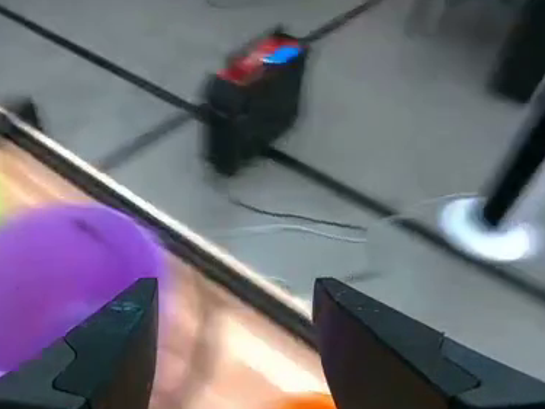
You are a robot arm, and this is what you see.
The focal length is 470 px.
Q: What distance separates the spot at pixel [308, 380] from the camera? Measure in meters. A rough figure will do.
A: It's 0.46 m away.
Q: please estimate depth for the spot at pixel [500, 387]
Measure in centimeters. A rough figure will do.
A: 6 cm from the camera.
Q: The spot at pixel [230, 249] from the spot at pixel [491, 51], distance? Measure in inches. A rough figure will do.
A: roughly 80 in
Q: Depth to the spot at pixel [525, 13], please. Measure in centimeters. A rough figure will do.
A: It's about 225 cm away.
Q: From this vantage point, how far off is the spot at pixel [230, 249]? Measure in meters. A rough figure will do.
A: 1.64 m.
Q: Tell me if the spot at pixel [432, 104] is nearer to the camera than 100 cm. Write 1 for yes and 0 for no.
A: 0
